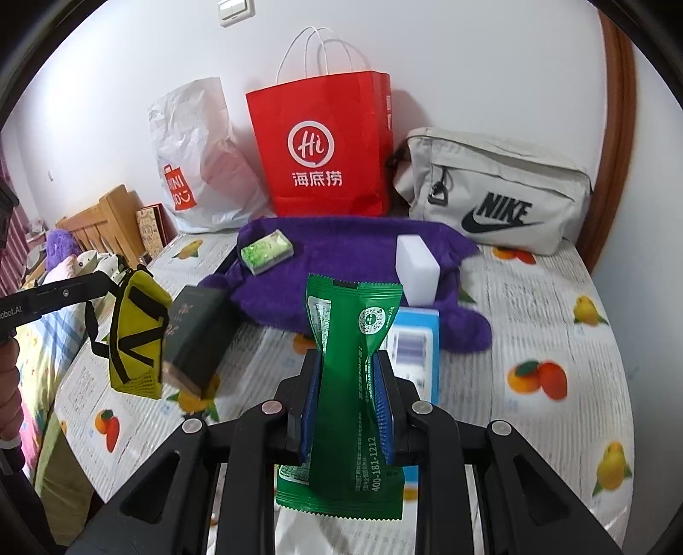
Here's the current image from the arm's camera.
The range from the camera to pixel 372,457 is nine centimetres.
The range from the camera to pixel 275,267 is forty centimetres.
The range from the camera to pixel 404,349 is twenty-one centimetres.
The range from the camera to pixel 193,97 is thirty-one centimetres.
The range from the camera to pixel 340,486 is eight centimetres.
